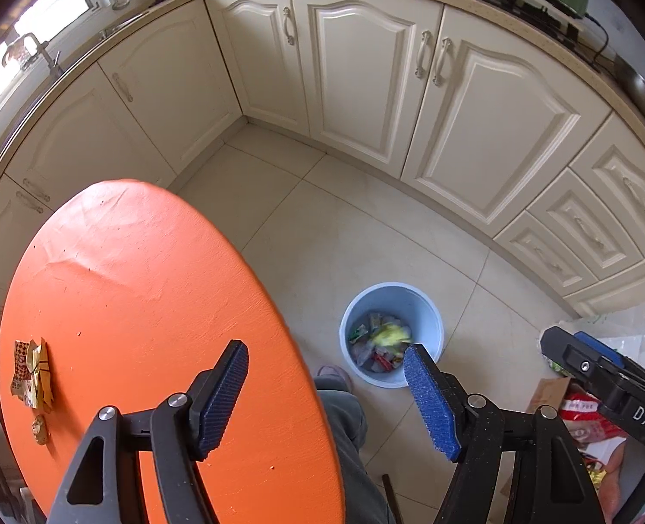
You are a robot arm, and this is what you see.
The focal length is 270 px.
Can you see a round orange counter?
Yes.

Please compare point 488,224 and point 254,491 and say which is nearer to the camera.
point 254,491

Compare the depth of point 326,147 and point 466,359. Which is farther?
point 326,147

